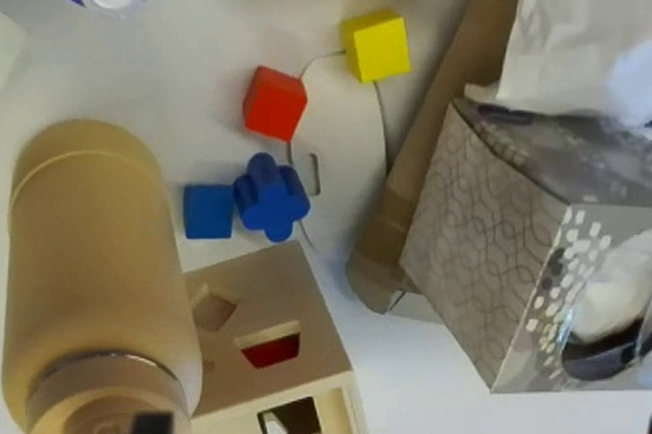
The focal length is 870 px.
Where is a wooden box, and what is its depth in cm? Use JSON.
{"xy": [265, 382], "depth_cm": 49.2}
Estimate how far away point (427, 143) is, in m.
0.53
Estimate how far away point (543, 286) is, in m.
0.43
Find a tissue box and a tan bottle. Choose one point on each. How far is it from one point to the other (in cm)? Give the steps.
Tissue box: at (591, 260), depth ≈ 42.6 cm
Tan bottle: at (94, 260), depth ≈ 39.7 cm
Gap across the image ≈ 23.9 cm
Depth gap = 42.6 − 39.7 = 2.9 cm
Total distance = √(gap across the image² + depth gap²) = √(23.9² + 2.9²) = 24.1 cm
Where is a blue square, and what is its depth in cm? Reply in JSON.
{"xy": [208, 209], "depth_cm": 54.1}
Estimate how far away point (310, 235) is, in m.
0.59
